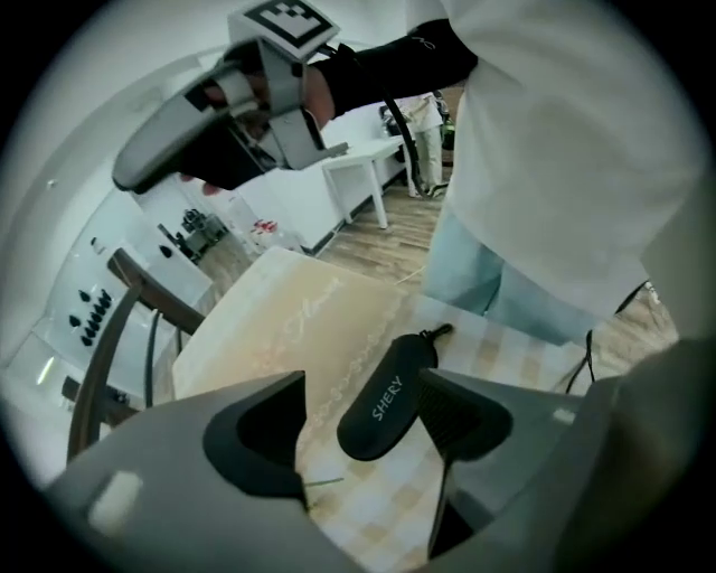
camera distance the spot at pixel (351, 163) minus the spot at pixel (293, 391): 1140 mm.
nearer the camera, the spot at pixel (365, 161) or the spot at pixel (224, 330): The spot at pixel (224, 330).
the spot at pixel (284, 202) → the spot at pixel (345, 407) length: 1542 mm.
